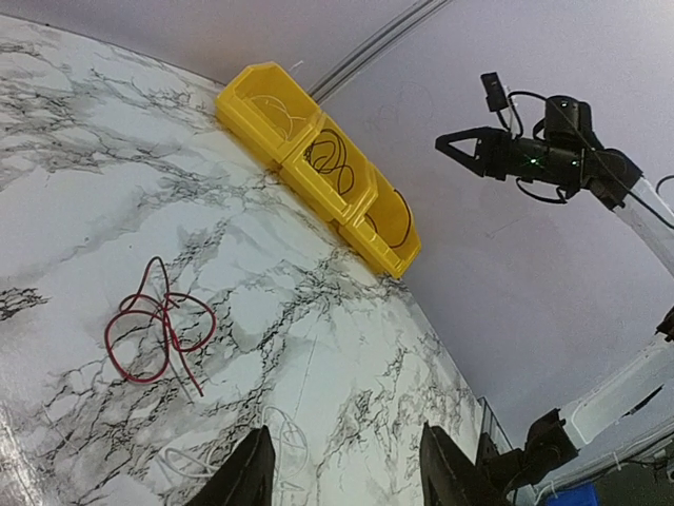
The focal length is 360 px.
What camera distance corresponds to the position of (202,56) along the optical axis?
1.506 feet

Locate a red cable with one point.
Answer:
[158,327]

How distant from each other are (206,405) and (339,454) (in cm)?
12.6

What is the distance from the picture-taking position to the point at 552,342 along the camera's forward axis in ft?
1.934

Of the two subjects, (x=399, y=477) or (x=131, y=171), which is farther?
(x=399, y=477)

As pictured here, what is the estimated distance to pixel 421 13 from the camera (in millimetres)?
602

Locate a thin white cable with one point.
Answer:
[280,462]

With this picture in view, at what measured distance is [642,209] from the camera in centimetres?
34.3

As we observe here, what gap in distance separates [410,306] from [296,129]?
1.103ft

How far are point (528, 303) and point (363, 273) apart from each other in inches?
13.19

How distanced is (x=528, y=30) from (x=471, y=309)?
1.881ft

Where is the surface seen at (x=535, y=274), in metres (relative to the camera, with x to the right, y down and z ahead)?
(0.356, 0.027, 0.594)

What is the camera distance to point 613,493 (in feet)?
1.633

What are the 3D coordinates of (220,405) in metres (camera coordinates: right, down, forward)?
(-0.080, 0.095, 0.210)

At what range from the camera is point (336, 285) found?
430mm

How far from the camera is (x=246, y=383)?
238 mm

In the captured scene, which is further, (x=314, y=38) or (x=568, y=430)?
(x=314, y=38)

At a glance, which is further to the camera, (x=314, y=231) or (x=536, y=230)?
(x=536, y=230)

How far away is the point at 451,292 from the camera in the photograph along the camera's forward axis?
26.11 inches
